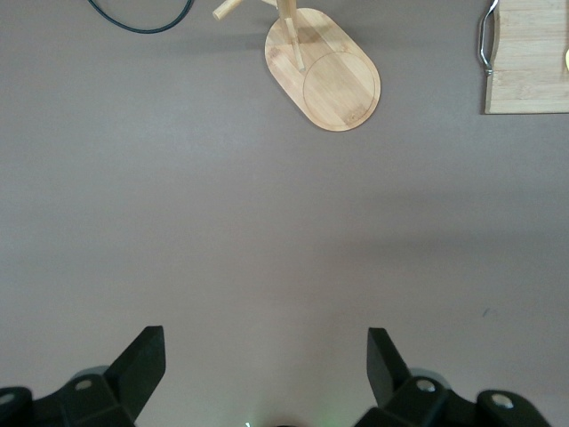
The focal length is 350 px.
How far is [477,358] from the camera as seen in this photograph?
65.2 centimetres

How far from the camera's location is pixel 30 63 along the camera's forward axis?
599 millimetres

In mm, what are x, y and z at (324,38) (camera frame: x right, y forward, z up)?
(62, 561, 292)

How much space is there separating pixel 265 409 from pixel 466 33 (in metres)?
0.78

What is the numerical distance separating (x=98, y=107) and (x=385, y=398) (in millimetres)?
662

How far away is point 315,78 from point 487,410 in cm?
55.8

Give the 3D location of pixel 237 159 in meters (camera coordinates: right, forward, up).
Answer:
(-0.088, 0.611, 0.102)

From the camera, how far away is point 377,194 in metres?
0.61

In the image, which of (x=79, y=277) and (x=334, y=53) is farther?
(x=79, y=277)

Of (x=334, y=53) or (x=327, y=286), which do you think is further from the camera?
(x=327, y=286)

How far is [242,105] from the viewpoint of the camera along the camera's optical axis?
1.952 feet

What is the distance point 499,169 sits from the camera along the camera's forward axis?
0.59 meters

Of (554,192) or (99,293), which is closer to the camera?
(554,192)

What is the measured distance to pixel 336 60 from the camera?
0.57 metres

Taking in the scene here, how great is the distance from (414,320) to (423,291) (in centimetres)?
6.0

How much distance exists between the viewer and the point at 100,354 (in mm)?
689

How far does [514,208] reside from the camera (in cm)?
60.3

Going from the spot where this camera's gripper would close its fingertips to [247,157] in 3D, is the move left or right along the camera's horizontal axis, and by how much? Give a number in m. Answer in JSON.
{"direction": "left", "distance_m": 0.060}

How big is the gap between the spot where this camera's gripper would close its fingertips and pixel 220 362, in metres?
0.58

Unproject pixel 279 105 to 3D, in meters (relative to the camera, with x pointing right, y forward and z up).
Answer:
(-0.013, 0.592, 0.192)

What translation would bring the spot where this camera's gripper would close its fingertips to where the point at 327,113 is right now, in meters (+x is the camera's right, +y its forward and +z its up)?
(0.079, 0.419, 0.238)

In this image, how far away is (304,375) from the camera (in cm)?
67.6

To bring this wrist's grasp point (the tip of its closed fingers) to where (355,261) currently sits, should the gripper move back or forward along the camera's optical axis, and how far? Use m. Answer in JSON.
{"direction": "forward", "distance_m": 0.468}

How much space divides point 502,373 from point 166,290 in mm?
664

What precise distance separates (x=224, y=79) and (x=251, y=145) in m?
0.12
